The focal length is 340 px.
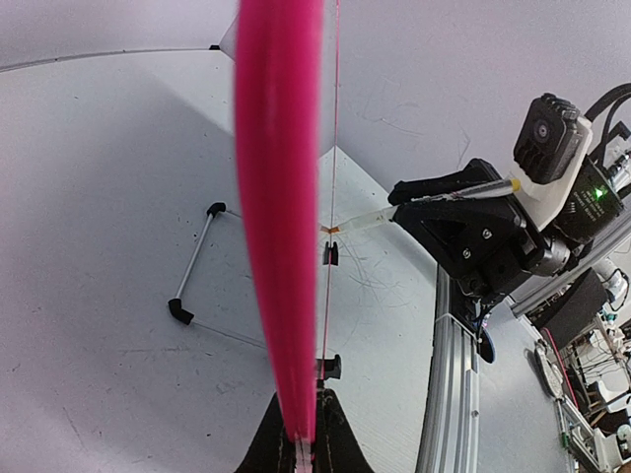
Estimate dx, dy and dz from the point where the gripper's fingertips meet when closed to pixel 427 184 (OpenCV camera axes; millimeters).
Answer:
(75, -81, 108)

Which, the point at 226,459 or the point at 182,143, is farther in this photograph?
the point at 182,143

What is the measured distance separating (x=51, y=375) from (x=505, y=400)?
2.192 ft

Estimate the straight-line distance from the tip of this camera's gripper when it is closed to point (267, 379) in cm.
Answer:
20.6

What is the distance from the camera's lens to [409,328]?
46.3 centimetres

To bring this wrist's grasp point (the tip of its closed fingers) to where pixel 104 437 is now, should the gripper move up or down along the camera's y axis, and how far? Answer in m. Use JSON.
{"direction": "down", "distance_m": 0.087}

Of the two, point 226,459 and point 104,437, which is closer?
point 104,437

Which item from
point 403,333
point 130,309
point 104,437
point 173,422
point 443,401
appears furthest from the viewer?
point 403,333

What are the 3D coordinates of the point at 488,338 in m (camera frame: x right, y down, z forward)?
(0.366, 0.218, 0.587)

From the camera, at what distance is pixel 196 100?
51.2 cm

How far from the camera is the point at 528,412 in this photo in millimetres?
520

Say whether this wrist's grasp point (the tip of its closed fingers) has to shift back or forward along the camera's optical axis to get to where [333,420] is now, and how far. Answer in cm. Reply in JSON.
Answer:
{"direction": "back", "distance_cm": 2.0}

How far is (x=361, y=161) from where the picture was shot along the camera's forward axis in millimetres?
775

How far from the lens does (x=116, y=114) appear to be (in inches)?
14.69

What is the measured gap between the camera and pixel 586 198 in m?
0.205

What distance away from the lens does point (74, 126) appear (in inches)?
12.41

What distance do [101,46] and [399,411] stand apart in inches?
27.59

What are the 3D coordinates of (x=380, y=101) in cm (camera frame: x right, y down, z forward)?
(16.2, -28.8, 69.9)

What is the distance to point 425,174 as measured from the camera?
2.401ft

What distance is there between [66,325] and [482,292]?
0.308 m

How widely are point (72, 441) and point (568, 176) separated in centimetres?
36.8

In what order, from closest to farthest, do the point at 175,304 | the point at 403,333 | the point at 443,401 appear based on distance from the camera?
the point at 175,304 < the point at 443,401 < the point at 403,333

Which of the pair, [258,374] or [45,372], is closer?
[45,372]

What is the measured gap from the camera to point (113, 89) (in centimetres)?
39.9

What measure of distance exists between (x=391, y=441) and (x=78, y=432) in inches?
11.85

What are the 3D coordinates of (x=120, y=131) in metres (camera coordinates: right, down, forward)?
(-0.230, -0.122, 0.359)

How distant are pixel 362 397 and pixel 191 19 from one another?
73.8 cm
